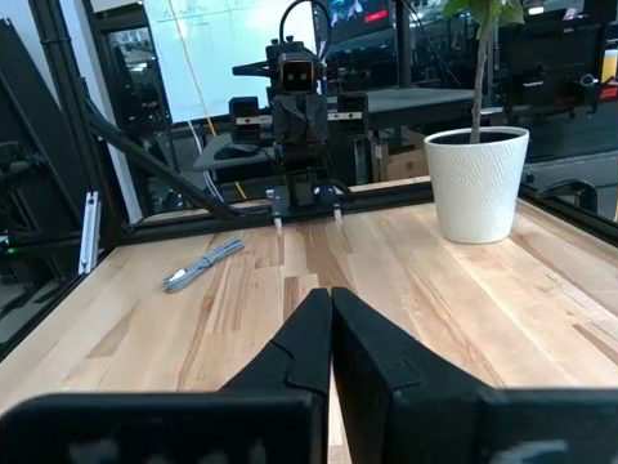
> Where along the depth axis is the spot at 349,236, counting from the camera?
about 64.0 cm
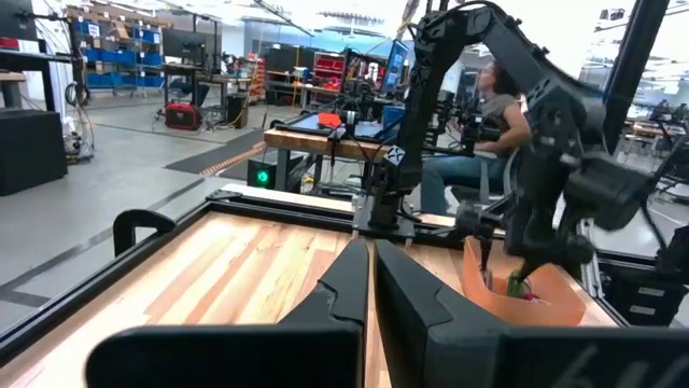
> Where along the depth axis is the spot at 664,300, counting from the camera?
about 67.5 cm
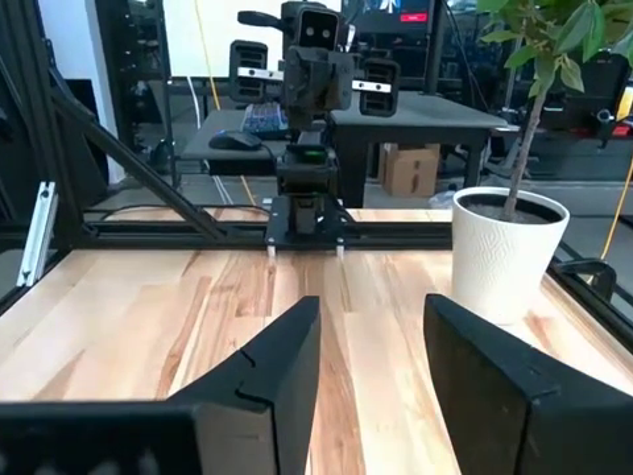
> Where along the depth axis is the spot at 11,184, counting from the camera?
about 238.8 cm
